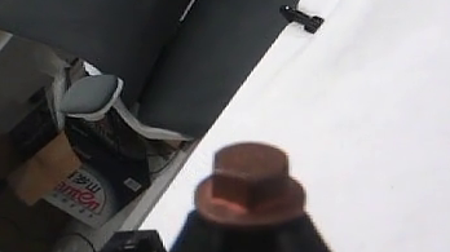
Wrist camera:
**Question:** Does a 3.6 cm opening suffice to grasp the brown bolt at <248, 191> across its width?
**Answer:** yes

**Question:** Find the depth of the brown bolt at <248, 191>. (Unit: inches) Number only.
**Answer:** 4.2

